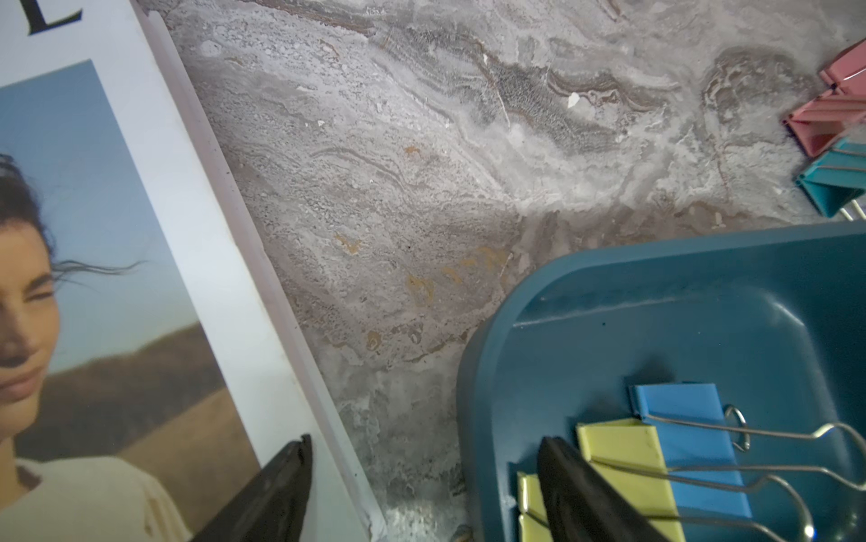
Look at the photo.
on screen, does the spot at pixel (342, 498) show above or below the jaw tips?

below

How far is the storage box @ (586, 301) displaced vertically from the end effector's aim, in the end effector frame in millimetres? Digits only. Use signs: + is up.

3

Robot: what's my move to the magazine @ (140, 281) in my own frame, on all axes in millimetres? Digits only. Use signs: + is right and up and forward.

(-92, 41, 23)

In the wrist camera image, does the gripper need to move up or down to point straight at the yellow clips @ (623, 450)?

down

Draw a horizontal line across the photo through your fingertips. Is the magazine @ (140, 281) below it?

no

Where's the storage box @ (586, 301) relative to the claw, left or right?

right

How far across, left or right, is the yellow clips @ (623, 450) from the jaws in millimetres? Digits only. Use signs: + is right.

86

